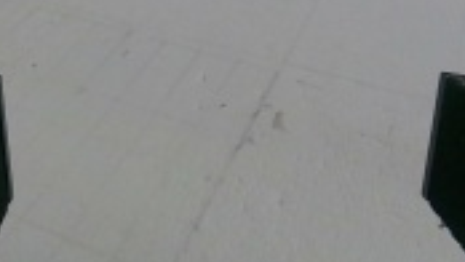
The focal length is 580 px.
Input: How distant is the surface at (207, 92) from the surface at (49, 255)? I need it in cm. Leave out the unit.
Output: 10.1
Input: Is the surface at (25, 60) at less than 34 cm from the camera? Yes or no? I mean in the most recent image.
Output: Yes
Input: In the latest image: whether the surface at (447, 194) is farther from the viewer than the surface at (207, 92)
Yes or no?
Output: No
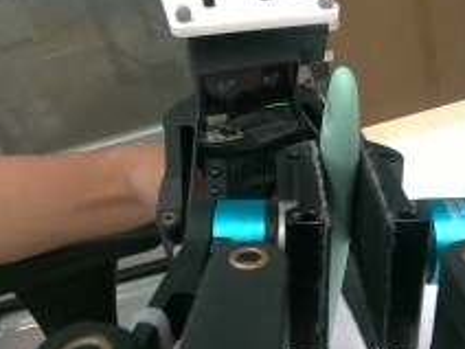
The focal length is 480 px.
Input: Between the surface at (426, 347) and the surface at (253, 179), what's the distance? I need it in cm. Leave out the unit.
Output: 17.0
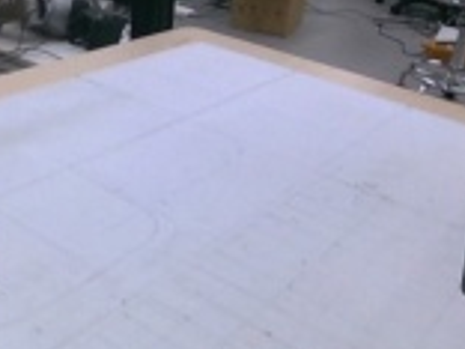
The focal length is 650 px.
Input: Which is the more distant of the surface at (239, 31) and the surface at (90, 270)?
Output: surface at (239, 31)
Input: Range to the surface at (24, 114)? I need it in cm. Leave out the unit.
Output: 50.9
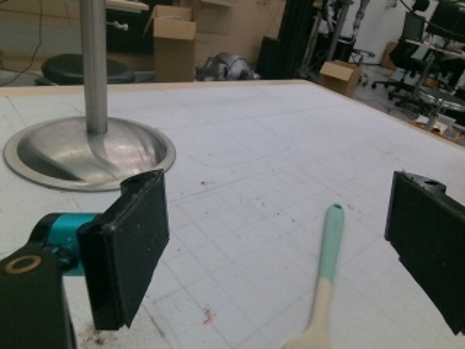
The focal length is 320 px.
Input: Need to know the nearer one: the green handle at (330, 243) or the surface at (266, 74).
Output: green handle at (330, 243)
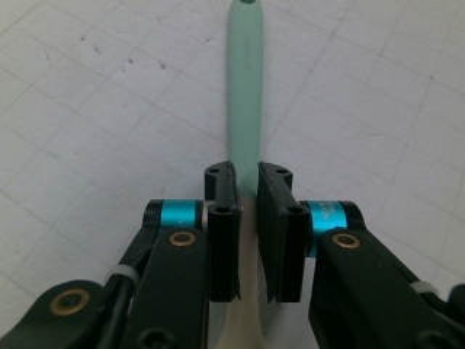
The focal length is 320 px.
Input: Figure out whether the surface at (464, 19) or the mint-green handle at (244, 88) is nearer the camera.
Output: mint-green handle at (244, 88)
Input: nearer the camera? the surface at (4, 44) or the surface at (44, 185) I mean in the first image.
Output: surface at (44, 185)
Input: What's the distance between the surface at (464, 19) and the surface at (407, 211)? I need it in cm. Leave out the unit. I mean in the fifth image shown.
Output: 11.4
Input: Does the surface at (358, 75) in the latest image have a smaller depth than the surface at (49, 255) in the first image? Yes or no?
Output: Yes
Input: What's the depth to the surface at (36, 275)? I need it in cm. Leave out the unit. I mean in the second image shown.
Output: 44.3
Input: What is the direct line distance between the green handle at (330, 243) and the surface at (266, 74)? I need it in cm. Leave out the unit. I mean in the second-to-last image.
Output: 310.9
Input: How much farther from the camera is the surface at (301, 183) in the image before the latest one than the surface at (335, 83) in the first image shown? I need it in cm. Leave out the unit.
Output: 6.0
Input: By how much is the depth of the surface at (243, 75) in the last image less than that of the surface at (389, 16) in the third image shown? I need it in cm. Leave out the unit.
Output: 351.7
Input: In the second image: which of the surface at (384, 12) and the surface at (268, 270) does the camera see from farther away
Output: surface at (384, 12)
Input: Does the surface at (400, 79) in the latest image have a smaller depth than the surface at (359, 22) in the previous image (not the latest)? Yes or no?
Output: Yes
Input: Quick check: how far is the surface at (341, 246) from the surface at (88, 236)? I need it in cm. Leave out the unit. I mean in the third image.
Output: 15.2
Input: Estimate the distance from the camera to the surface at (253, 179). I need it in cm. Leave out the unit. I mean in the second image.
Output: 21.2
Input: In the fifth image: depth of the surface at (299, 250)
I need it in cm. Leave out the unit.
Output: 7.5
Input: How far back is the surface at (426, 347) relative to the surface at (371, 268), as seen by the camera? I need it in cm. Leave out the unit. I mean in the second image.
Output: 19.8
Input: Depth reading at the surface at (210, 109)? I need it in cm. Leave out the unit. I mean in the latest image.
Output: 12.8
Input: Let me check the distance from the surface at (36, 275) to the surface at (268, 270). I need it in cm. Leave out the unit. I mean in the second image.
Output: 42.2
